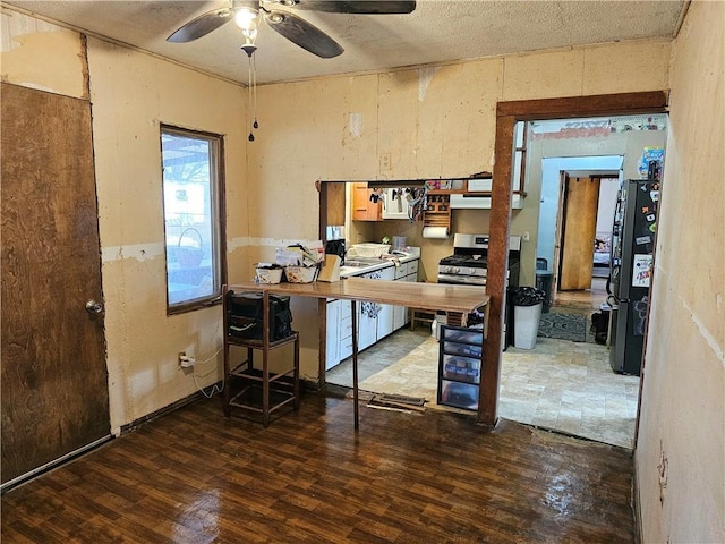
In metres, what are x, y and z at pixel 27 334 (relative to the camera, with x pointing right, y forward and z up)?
(-1.76, 2.42, -0.33)

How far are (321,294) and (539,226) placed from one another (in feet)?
13.5

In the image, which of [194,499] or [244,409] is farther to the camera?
[244,409]

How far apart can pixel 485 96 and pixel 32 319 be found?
2959 millimetres

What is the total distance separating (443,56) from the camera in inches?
116

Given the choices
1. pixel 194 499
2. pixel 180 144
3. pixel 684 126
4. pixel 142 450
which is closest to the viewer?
pixel 684 126

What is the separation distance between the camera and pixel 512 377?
4125 mm

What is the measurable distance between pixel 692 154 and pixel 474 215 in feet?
13.1

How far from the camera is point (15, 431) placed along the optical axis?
2393 mm

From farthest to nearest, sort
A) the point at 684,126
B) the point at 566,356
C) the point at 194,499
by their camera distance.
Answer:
the point at 566,356
the point at 194,499
the point at 684,126

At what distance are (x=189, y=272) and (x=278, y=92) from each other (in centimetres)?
158

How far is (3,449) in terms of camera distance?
2348mm

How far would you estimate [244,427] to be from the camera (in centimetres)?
309

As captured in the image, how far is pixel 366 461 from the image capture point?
270 centimetres

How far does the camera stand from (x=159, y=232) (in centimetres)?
313

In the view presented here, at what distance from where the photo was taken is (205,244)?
359cm

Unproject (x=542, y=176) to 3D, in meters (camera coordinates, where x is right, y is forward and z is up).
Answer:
(2.21, 5.66, 1.18)

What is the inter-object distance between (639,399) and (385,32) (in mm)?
2617

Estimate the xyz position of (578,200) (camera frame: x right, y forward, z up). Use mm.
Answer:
(3798, 8102, 1266)

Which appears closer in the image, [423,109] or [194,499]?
[194,499]

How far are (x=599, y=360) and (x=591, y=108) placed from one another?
9.41ft

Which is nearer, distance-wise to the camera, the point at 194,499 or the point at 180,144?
the point at 194,499

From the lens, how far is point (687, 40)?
2.03 m
